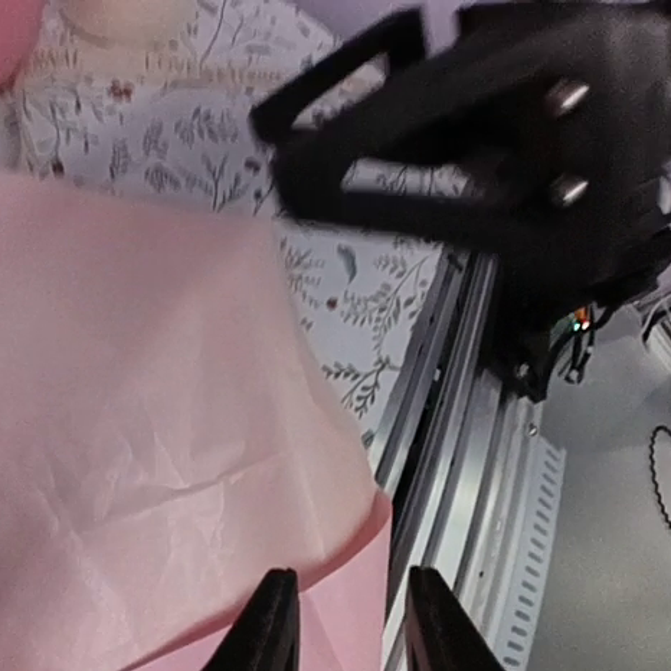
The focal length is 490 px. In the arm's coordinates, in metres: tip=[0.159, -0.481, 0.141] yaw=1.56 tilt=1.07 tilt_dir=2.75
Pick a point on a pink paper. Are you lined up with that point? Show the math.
Pink paper: pixel (127, 439)
Spot straight below the gripper: (186, 578)
Offset right in the image ≈ -0.034 m
Offset up in the image ≈ 0.058 m
Image right, in the arm's axes = (cos(yaw), sin(yaw)) = (cos(1.56), sin(1.56)) = (0.011, 1.000)
Image up, in the arm's axes = (-sin(yaw), cos(yaw)) = (-1.000, 0.011)
Move = offset right × image right + offset up × image up = -0.034 × (0.011, 1.000) + 0.058 × (-1.000, 0.011) = (-0.058, -0.033) m
New position = tip + move = (0.159, -0.481) + (-0.058, -0.033) = (0.101, -0.514) m
Length of the move = √((-0.058)² + (-0.033)²) = 0.067 m
Lined up (within 0.02 m)? 0.067 ≥ 0.02, so no
